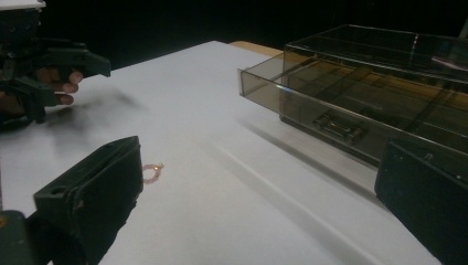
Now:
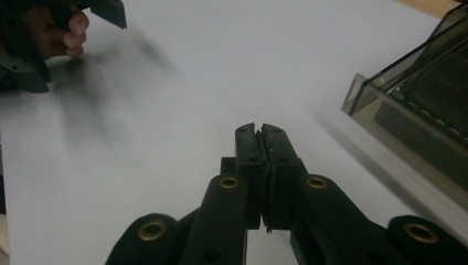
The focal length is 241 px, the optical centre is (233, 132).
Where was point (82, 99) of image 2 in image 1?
[70, 130]
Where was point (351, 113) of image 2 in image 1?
[243, 94]
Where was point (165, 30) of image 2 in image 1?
[137, 87]
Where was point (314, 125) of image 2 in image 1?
[240, 126]
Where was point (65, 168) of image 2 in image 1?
[54, 169]
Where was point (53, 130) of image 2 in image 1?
[45, 149]
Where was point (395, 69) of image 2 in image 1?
[259, 67]
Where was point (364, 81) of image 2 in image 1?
[241, 71]
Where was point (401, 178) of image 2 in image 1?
[296, 146]
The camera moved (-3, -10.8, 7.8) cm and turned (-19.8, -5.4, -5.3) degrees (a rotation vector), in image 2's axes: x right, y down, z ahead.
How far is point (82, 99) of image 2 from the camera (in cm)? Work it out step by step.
Match in image 1: (70, 130)
Lens distortion: small
With the camera's turn undone = (70, 130) rotated by (19.8, 5.4, 5.3) degrees = (96, 31)
Shift in y = 31 − 99 = -68 px
Pixels from centre = 31 − 132 = -101 px
Depth = (focal length × move down − pixels from centre × move ahead) / shift = (241 × (-10.8) − (-101) × 7.8) / (-68) = (-2602.8 − (-787.8)) / (-68) = -1815 / (-68) = 26.7 cm
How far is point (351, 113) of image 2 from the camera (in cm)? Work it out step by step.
Match in image 1: (243, 94)
Lens distortion: small
With the camera's turn undone = (243, 94) rotated by (19.8, 5.4, 5.3) degrees = (277, 1)
Shift in y = 1 − 113 = -112 px
Pixels from centre = 1 − 132 = -131 px
Depth = (focal length × move down − pixels from centre × move ahead) / shift = (241 × (-10.8) − (-131) × 7.8) / (-112) = (-2602.8 − (-1021.8)) / (-112) = -1581 / (-112) = 14.1 cm
